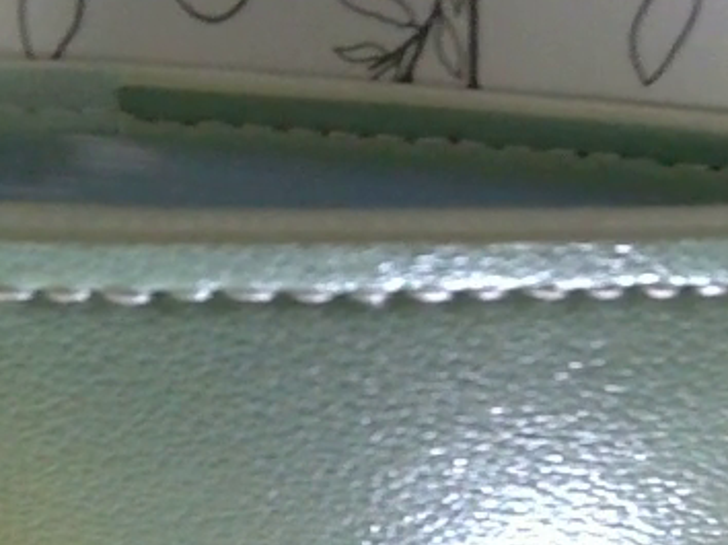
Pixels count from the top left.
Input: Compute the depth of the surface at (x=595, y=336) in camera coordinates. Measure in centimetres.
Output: 4.7 cm.
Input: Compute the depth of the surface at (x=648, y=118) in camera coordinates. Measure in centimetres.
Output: 5.8 cm.
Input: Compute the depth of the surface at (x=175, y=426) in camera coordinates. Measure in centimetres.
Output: 4.9 cm.
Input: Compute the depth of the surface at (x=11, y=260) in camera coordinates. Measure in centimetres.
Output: 4.3 cm.
